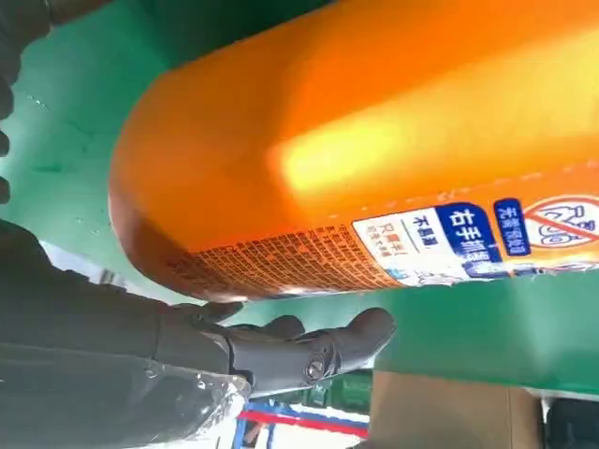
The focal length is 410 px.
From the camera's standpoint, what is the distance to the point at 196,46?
14.8 cm

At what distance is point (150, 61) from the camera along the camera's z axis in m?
0.157

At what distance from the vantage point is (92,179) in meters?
0.248

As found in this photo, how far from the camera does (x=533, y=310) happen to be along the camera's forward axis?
30.0 cm

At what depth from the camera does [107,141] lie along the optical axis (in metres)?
0.208

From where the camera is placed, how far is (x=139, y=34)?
0.146m

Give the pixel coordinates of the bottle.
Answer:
(413, 159)

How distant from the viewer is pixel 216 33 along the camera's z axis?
14.2 centimetres

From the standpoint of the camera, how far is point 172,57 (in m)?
0.154
